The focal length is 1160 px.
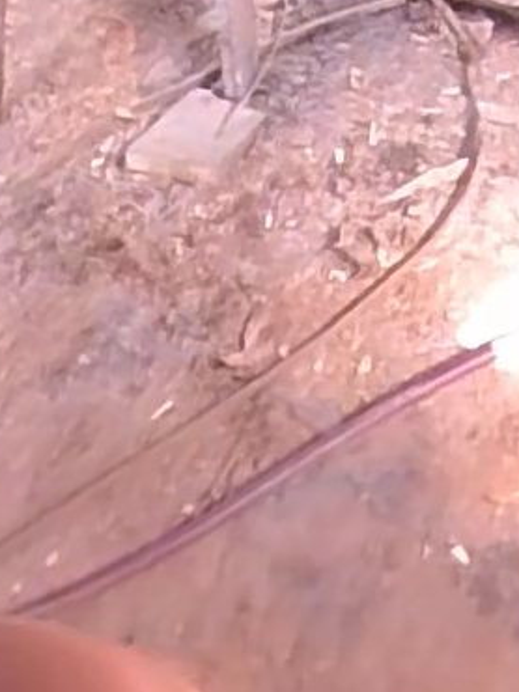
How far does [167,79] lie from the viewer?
3.529 ft

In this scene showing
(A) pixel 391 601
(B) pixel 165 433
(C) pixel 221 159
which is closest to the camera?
(A) pixel 391 601

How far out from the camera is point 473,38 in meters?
1.02

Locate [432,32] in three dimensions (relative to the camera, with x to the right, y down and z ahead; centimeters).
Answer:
(15.9, -29.1, 104.4)

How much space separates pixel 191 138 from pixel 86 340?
21.5cm

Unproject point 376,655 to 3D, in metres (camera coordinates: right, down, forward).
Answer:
(0.067, 0.173, 0.682)

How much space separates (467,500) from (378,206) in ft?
0.93

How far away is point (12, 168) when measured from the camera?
1.04 meters

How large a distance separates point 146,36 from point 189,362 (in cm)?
41.9

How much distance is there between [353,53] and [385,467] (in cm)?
44.7

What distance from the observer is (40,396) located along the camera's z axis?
86.2cm

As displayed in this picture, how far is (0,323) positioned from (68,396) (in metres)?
0.10

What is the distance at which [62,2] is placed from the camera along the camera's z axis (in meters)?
1.20

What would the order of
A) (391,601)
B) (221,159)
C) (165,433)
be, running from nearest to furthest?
1. (391,601)
2. (165,433)
3. (221,159)

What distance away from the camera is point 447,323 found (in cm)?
83.5

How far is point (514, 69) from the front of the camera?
101.1 cm

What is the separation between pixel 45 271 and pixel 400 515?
1.177 ft

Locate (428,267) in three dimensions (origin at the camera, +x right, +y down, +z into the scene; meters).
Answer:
(0.127, -0.058, 0.864)

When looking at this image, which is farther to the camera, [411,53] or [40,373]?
[411,53]

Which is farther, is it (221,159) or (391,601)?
(221,159)

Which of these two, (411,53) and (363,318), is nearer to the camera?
(363,318)

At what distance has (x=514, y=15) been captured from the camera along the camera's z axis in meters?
1.02

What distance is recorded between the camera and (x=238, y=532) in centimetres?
75.1
